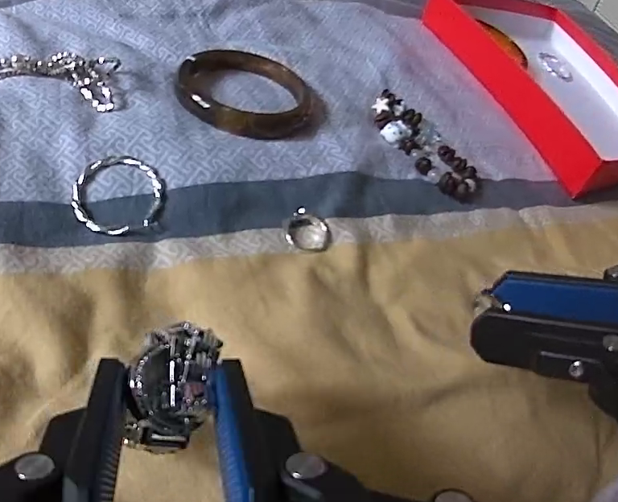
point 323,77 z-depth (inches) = 11.7
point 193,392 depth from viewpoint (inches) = 4.4
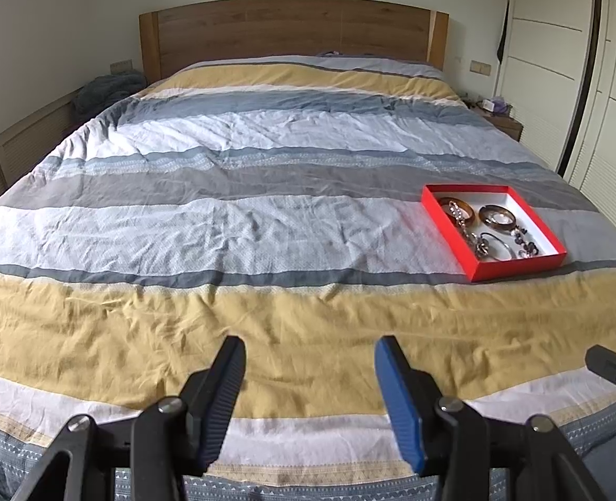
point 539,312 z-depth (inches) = 14.2
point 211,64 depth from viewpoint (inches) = 54.8
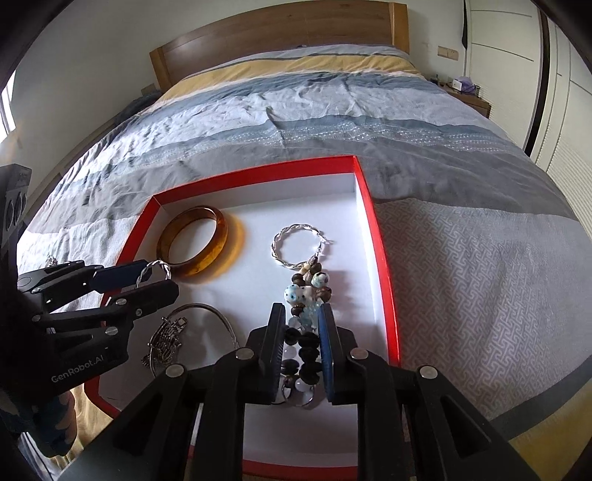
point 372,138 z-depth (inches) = 11.1
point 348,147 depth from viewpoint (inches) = 10.6
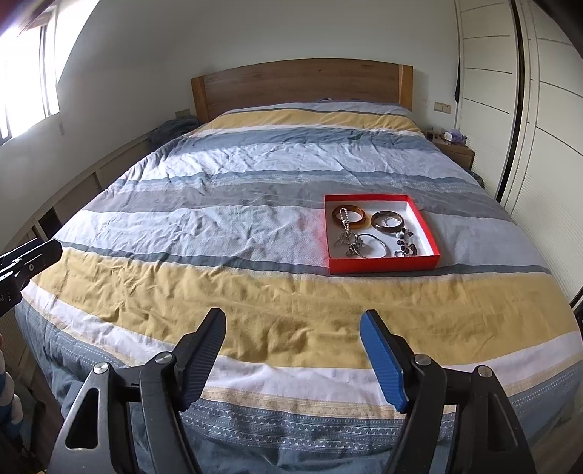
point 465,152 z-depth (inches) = 53.9
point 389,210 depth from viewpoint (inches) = 20.4
